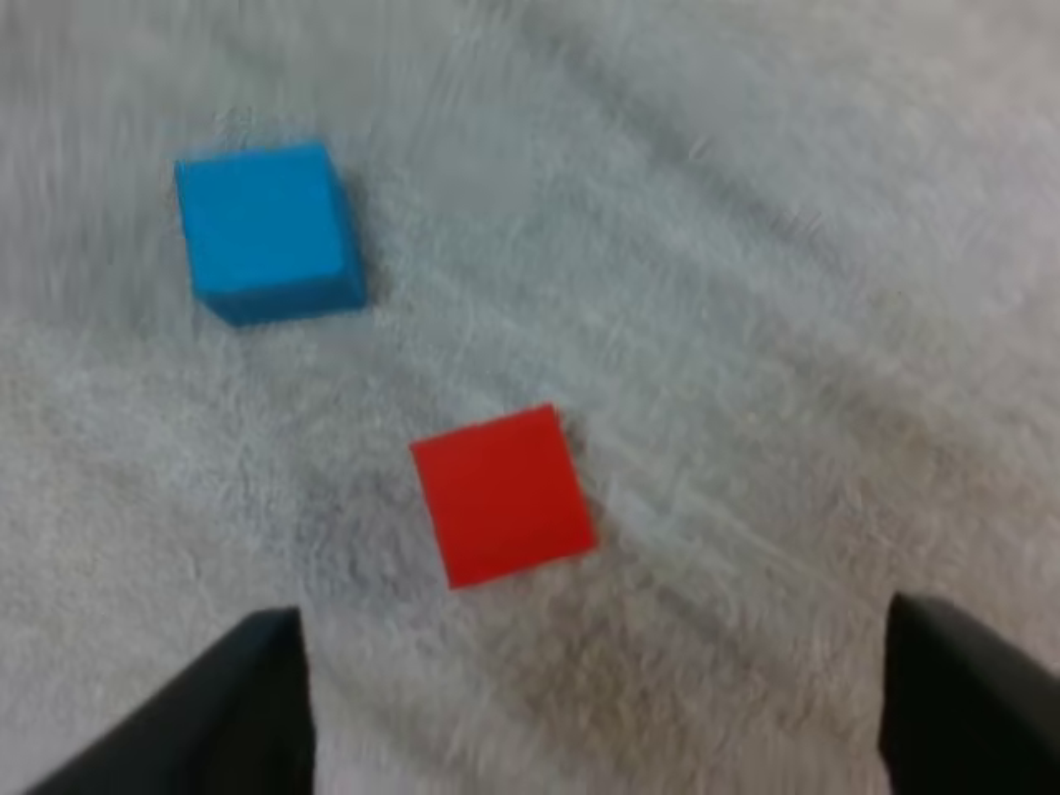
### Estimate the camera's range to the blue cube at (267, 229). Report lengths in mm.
260 mm

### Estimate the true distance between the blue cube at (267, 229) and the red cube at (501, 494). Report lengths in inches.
3.7 in

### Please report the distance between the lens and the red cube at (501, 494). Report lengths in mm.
281 mm

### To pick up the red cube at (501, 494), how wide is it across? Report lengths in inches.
1.6 in

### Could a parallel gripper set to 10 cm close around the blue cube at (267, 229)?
yes

